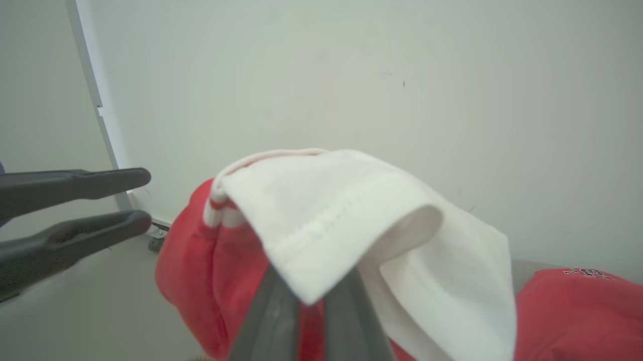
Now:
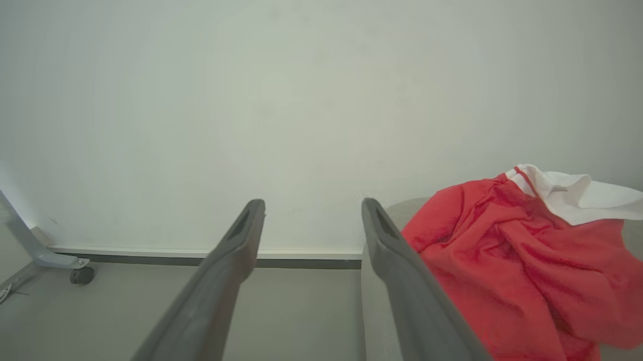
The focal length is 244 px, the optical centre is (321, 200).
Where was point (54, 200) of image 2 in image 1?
[154, 175]
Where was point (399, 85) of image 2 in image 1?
[512, 134]
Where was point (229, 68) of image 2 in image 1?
[341, 91]
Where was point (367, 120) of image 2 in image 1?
[467, 162]
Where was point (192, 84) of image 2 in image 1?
[302, 100]
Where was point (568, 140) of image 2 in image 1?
out of view
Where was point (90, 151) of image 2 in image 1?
[197, 140]
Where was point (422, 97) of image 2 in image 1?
[536, 150]
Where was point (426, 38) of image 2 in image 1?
[554, 92]
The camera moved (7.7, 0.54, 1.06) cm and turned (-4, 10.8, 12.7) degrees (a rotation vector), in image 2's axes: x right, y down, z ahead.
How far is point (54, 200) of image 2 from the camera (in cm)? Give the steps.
Same point in image 1: (154, 175)
Lens distortion: too large to triangulate
Estimated depth ≈ 72.8 cm
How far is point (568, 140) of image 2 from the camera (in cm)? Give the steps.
Same point in image 1: out of view, so can't triangulate
Estimated depth ≈ 48.7 cm
